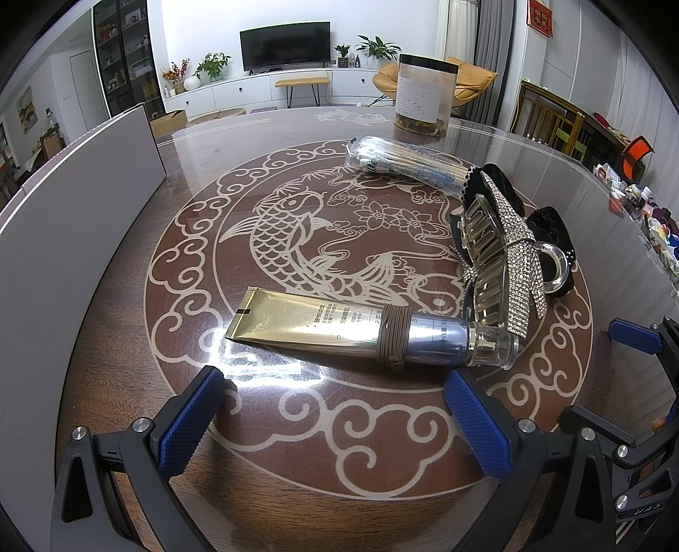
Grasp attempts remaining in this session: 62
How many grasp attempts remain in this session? 62 grasp attempts
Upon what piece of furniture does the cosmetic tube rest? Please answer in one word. Table
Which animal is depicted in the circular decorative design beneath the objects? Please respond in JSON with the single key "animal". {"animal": "fish"}
Work out which of the surface at (x=229, y=93) and the tabletop at (x=127, y=340) is closer to the camera. Checking the surface at (x=229, y=93) against the tabletop at (x=127, y=340), the one with less depth is the tabletop at (x=127, y=340).
What is the depth value of the gold-and-silver cosmetic tube at (x=365, y=330), in centimetres? By my estimate, the gold-and-silver cosmetic tube at (x=365, y=330) is 12.3 centimetres from the camera.
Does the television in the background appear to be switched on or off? Switched off
From where the camera sits, does the surface at (x=450, y=488) lie nearer than the surface at (x=203, y=283)? yes
